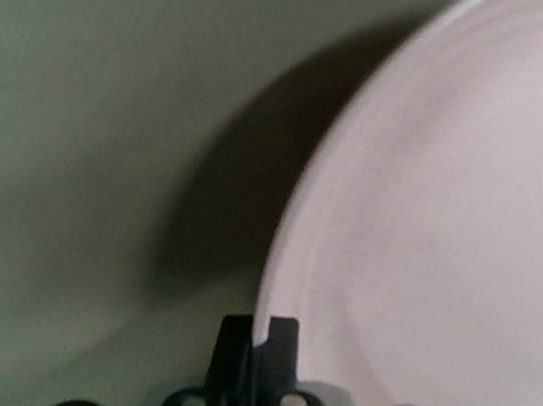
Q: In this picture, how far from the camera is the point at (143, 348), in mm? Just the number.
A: 187
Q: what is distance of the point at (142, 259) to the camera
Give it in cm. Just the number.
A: 17.8
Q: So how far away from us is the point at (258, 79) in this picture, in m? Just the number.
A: 0.170
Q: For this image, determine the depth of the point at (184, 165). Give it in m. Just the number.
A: 0.172
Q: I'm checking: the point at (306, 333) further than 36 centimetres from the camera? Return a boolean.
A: False
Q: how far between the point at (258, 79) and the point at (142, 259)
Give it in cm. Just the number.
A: 5.7
